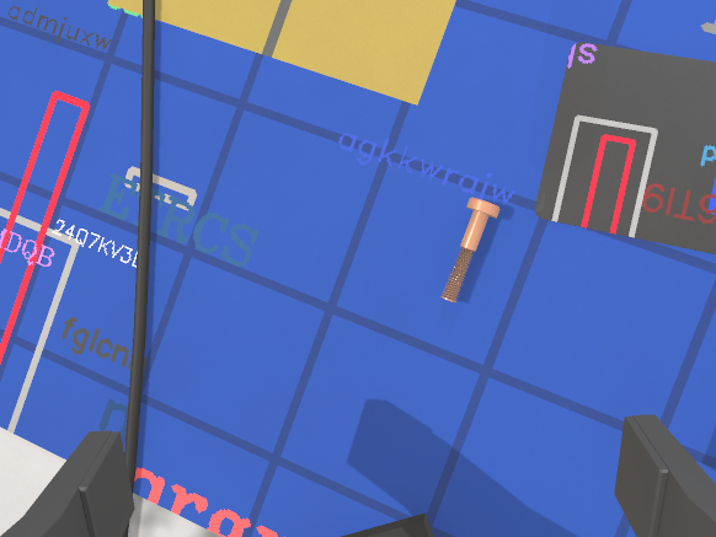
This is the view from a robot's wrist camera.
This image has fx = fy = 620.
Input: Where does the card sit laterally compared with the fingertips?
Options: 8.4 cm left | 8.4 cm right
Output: 8.4 cm right
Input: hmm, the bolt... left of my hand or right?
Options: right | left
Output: right
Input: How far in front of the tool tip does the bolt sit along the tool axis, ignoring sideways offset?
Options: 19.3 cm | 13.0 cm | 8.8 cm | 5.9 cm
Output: 5.9 cm
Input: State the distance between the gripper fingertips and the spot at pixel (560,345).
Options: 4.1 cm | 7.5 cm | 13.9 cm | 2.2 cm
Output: 7.5 cm
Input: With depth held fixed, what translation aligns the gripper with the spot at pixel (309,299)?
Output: 1.9 cm left, then 0.7 cm up.
